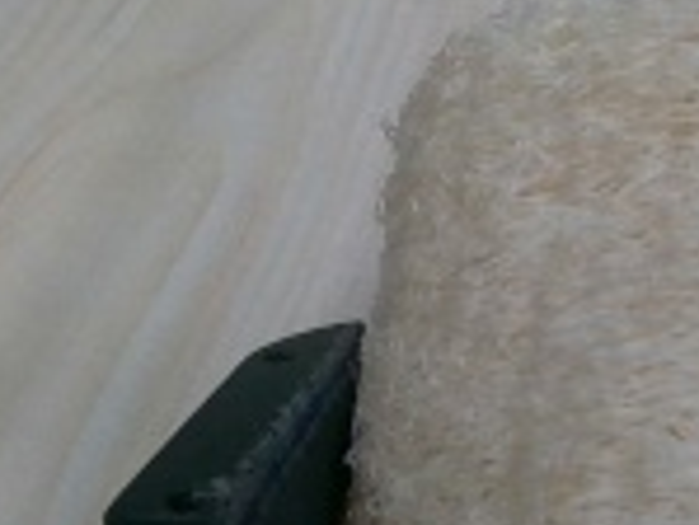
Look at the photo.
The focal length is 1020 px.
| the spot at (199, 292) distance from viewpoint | 14.9cm |
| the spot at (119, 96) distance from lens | 16.9cm |
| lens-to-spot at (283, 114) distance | 16.1cm |
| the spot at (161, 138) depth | 16.3cm |
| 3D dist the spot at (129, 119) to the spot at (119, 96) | 0.5cm |
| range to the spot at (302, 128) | 15.9cm |
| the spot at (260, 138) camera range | 16.0cm |
